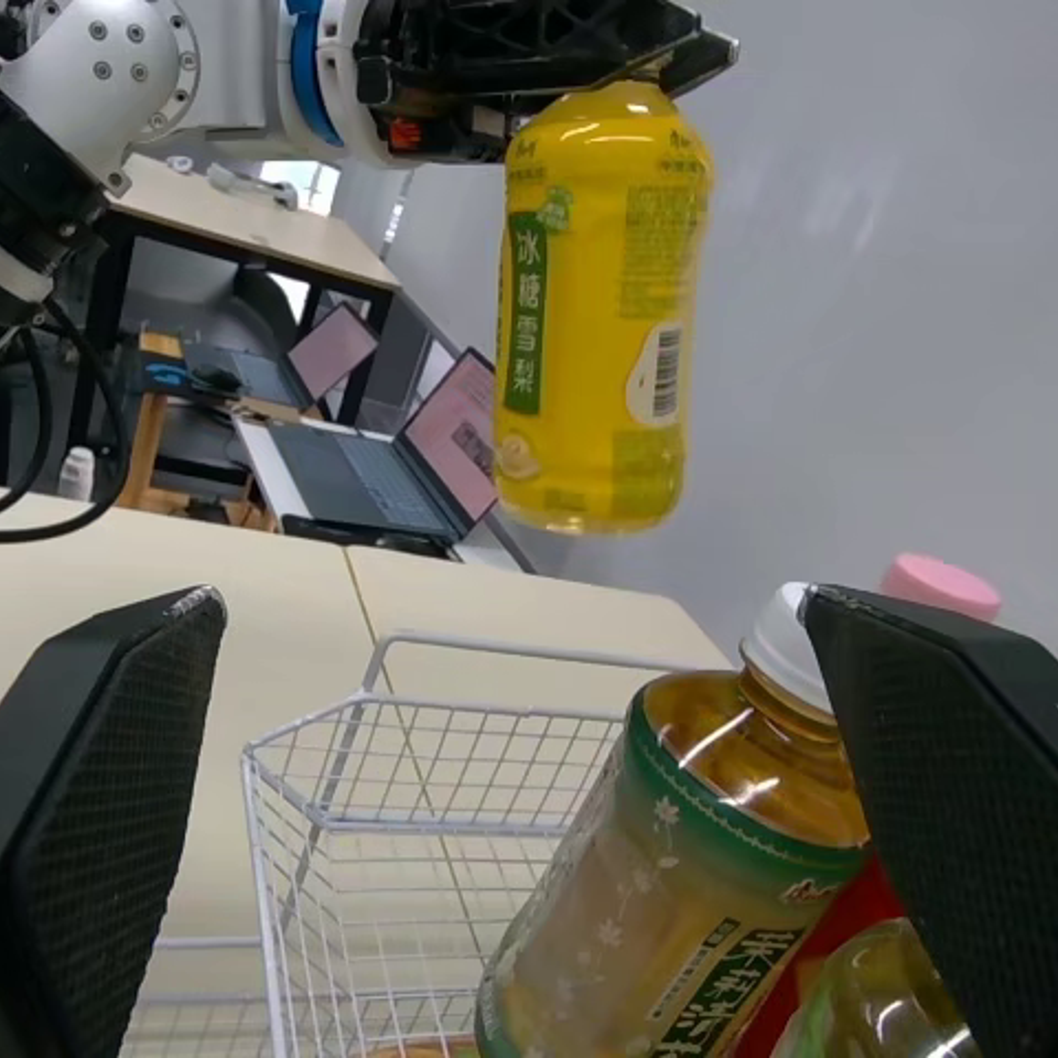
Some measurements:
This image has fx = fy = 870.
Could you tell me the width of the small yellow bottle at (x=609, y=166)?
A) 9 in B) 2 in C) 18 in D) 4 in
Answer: B
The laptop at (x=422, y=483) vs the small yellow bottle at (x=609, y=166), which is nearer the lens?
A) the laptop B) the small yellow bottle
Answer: B
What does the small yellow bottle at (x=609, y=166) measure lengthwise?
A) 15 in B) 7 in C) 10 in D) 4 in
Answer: D
